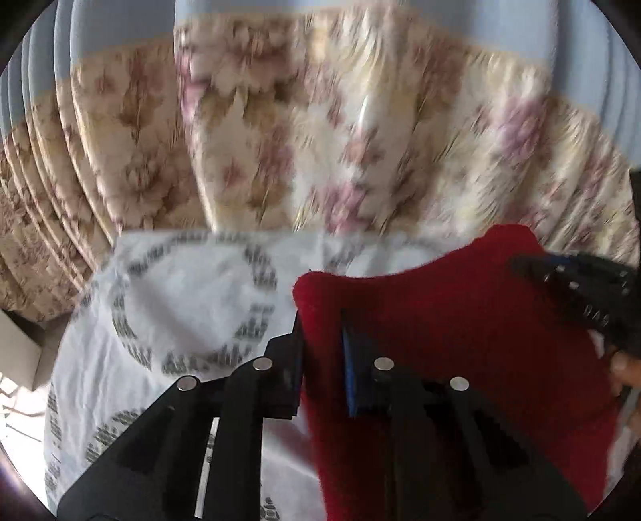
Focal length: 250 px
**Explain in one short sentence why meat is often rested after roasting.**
Resting lets the meat hold on to more of its juices when it's cut.

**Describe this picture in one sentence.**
Black gripper jaws are at a piece of red fabric, with a white cloth printed with grey rings of text and a floral fabric with a pale blue band behind it.

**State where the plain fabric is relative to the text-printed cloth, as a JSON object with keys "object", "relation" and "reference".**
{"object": "plain red fabric", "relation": "next to", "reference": "white text-printed cloth"}

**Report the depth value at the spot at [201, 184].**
~35.4 centimetres

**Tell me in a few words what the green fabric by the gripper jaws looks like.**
It's red, not green, and looks plain.

